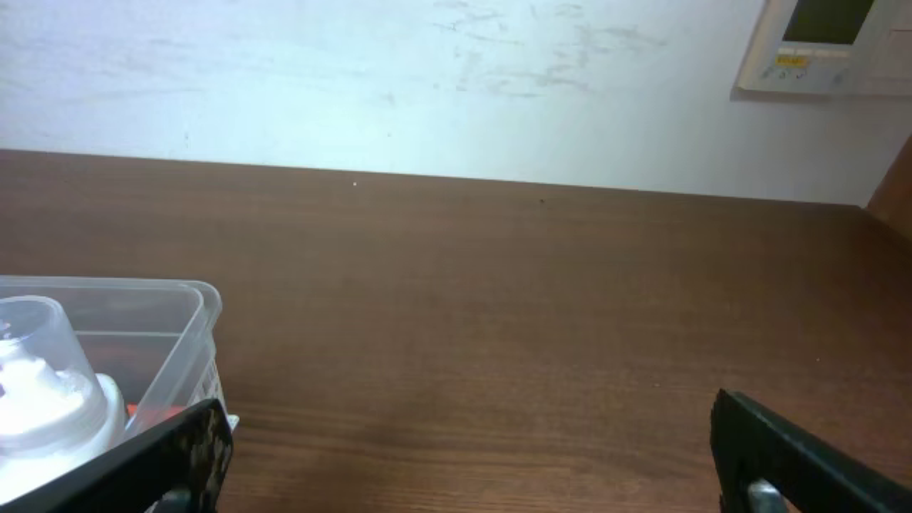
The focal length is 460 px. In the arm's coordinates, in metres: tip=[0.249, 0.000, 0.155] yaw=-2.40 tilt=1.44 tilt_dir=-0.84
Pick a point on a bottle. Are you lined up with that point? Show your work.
Bottle: at (61, 401)
Going straight down, the gripper lands: below the image
Gap right in the image ≈ -0.127 m
Gap up in the image ≈ 0.042 m
Image right, in the arm's axes = (cos(yaw), sin(yaw)) = (cos(-2.40), sin(-2.40)) = (-0.737, -0.675)
Image up, in the arm's axes = (-sin(yaw), cos(yaw)) = (0.675, -0.737)
Move = gap right × image right + gap up × image up = -0.127 × (-0.737, -0.675) + 0.042 × (0.675, -0.737) = (0.122, 0.055) m
Target = tip + move = (0.249, 0.000) + (0.122, 0.055) = (0.371, 0.055) m
Distance to move = √(0.122² + 0.055²) = 0.134 m
Lined up (within 0.02 m)? 0.134 ≥ 0.02, so no
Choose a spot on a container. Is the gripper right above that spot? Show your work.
Container: at (140, 319)
Going straight down, the gripper lands: below the image
Gap right in the image ≈ -0.162 m
Gap up in the image ≈ 0.128 m
Image right, in the arm's axes = (cos(yaw), sin(yaw)) = (cos(-2.40), sin(-2.40)) = (-0.737, -0.675)
Image up, in the arm's axes = (-sin(yaw), cos(yaw)) = (0.675, -0.737)
Move = gap right × image right + gap up × image up = -0.162 × (-0.737, -0.675) + 0.128 × (0.675, -0.737) = (0.206, 0.015) m
Target = tip + move = (0.249, 0.000) + (0.206, 0.015) = (0.455, 0.015) m
Distance to move = √(0.206² + 0.015²) = 0.207 m
Lined up (within 0.02 m)? 0.207 ≥ 0.02, so no
